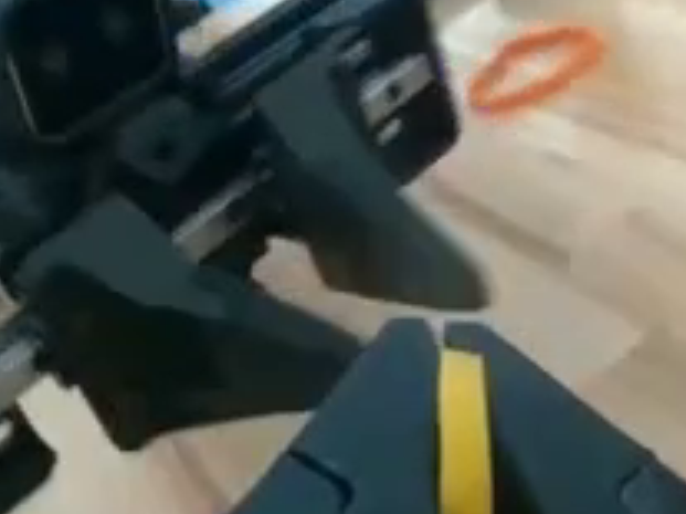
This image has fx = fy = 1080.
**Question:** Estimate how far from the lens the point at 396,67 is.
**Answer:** 0.30 metres

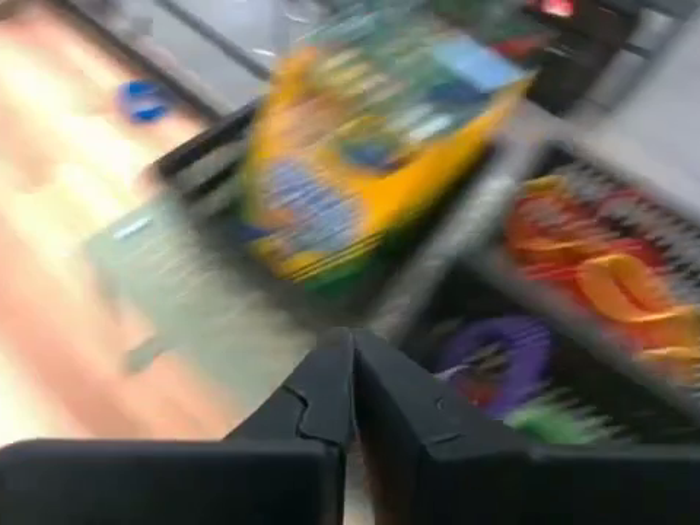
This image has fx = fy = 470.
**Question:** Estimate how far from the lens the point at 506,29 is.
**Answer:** 0.22 metres

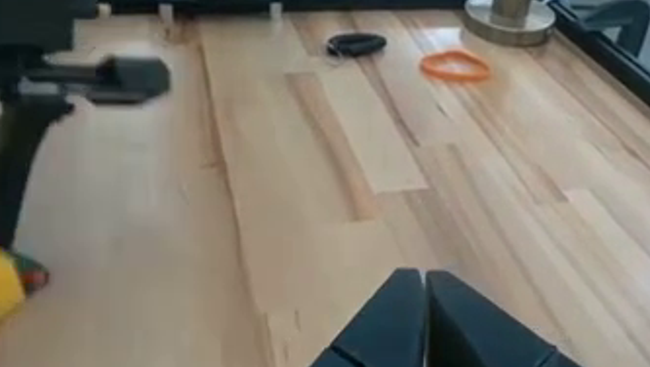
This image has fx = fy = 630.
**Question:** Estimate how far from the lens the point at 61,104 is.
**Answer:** 0.34 metres

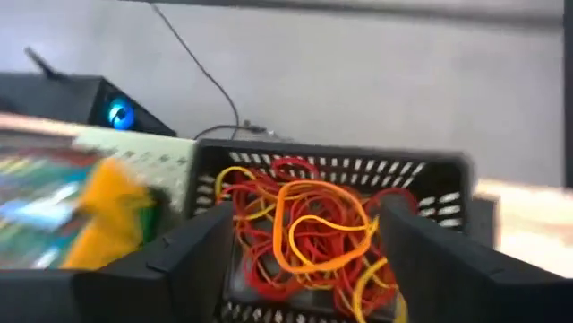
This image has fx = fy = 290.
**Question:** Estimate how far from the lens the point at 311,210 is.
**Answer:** 0.19 metres

